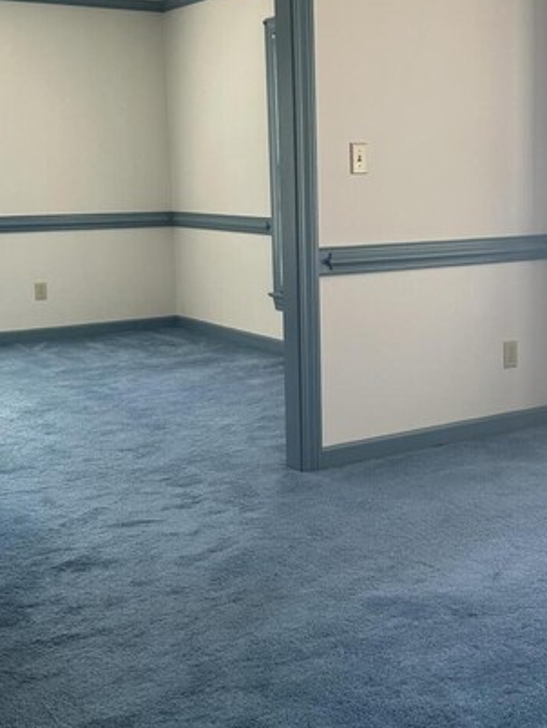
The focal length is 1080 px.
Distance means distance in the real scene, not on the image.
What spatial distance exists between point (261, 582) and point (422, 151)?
7.06 ft

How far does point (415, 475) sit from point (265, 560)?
1.07 m

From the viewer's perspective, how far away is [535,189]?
16.4 feet

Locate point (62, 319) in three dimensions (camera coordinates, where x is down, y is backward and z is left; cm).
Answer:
(-34, -839, 158)

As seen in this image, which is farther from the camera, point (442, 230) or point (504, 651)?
point (442, 230)

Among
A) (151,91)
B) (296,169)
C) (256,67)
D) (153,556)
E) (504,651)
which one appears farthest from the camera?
(151,91)

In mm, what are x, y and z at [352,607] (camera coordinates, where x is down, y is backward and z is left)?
(699, -3142, -230)

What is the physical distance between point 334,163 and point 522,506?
62.2 inches

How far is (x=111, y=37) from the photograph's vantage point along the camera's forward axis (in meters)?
8.31

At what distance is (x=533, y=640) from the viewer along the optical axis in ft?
9.37

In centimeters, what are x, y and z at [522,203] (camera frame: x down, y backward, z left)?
(-75, -498, -117)

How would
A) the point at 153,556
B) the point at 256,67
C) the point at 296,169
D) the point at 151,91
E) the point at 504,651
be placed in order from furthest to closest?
the point at 151,91 > the point at 256,67 > the point at 296,169 > the point at 153,556 > the point at 504,651

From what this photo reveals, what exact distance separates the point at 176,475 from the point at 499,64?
2.32 meters

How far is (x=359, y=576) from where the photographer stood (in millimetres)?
3372

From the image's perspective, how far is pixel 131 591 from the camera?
3.37 meters

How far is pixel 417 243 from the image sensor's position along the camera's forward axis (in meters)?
4.68

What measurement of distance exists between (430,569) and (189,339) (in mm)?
5012

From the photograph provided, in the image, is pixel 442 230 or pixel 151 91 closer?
pixel 442 230

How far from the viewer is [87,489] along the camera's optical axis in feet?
14.6

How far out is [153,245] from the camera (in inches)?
340

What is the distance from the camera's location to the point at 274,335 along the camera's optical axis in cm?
733

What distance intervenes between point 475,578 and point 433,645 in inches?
19.1

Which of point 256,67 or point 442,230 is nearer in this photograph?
point 442,230
